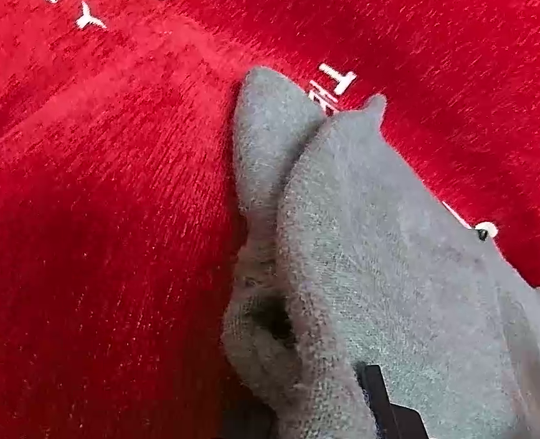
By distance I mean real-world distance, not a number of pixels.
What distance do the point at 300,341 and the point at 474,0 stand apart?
12.90 inches

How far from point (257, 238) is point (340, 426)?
0.074m

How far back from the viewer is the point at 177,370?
0.341 ft

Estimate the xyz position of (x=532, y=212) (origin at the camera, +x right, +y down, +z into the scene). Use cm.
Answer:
(28.6, -1.8, 35.3)

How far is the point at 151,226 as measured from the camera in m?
0.133

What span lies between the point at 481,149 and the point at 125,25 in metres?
0.334

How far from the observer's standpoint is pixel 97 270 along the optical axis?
0.112 meters

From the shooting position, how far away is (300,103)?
212 mm

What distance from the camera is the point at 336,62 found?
1.111 feet

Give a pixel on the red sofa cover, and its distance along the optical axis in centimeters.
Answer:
[42, 257], 10.6 centimeters

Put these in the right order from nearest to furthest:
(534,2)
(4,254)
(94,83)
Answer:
(4,254), (94,83), (534,2)

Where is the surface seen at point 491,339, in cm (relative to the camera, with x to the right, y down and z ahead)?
(13.7, 7.2, 20.1)

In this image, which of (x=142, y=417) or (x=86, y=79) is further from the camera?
(x=86, y=79)

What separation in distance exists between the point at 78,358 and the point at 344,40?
322mm

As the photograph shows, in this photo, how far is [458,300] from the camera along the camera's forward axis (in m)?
0.204

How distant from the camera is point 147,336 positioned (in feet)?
0.349

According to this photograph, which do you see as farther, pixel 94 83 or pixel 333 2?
pixel 333 2

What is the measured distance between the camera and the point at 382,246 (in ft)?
0.579

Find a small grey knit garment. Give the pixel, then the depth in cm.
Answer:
(402, 288), 16.6 cm
